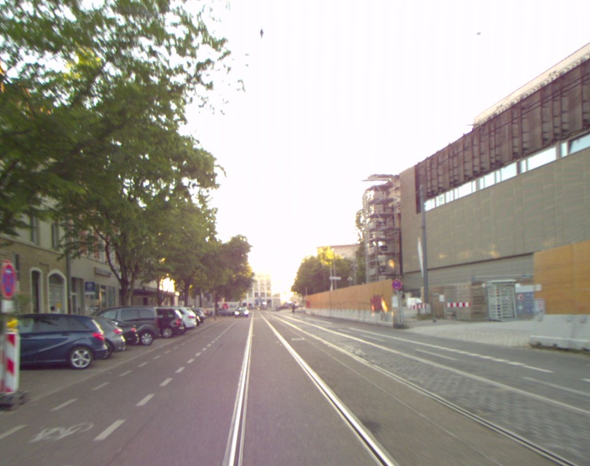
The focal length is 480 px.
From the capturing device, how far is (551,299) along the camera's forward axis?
1522 centimetres

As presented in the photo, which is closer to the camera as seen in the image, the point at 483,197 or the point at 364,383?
the point at 364,383

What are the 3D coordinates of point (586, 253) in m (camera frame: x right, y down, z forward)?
(7.80, 0.68, 13.76)

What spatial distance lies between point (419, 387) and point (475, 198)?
156 feet

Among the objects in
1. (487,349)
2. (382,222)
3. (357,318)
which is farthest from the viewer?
(382,222)

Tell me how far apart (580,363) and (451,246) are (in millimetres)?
46135

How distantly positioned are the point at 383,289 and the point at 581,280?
58.9 ft

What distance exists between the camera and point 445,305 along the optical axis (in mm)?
34983

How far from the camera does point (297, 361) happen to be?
13.4 meters

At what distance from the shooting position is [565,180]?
4183cm

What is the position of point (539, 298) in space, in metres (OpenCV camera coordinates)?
(7.69, 2.20, 15.79)

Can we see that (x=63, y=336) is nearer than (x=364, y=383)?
No

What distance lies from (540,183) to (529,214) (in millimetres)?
2731

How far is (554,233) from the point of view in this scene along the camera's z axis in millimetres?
42463

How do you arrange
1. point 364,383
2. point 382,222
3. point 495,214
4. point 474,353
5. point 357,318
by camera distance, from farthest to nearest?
1. point 382,222
2. point 495,214
3. point 357,318
4. point 474,353
5. point 364,383

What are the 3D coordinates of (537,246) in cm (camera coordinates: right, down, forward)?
(2090, 152, 4413)

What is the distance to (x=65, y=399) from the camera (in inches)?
345

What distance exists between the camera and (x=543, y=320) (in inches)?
608

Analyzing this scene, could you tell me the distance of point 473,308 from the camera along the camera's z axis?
30509 mm

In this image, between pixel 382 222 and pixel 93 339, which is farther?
pixel 382 222

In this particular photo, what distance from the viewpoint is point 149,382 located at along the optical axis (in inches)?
409

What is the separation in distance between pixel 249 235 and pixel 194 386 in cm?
3475

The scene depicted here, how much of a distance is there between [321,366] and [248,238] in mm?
33319
